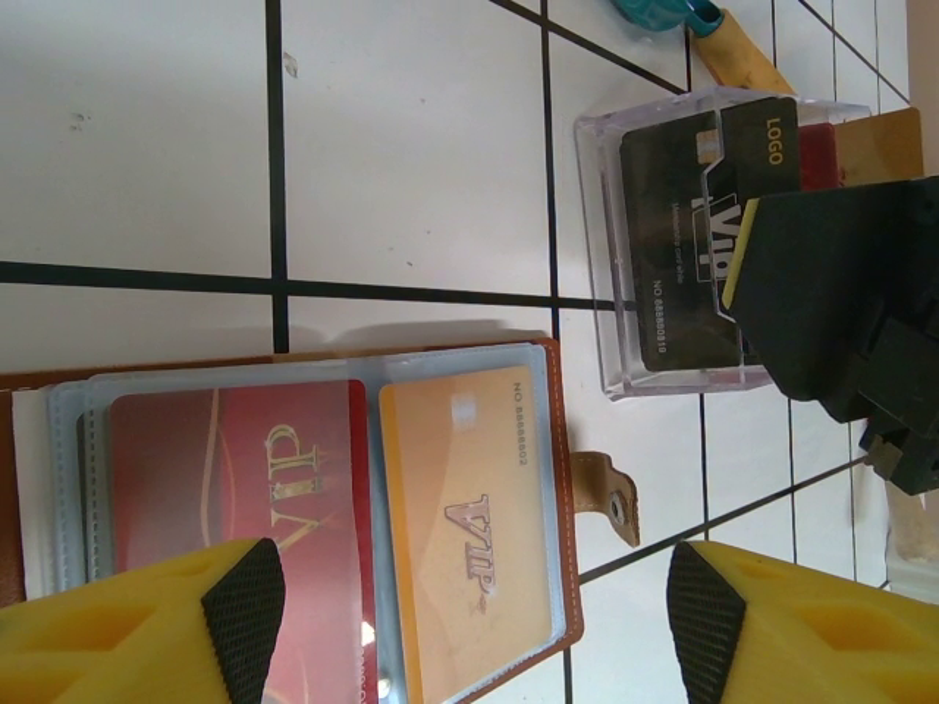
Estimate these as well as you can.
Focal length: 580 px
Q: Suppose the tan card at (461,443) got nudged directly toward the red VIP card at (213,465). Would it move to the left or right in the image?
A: left
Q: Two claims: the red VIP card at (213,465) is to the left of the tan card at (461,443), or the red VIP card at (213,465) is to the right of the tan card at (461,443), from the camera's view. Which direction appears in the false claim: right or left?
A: right
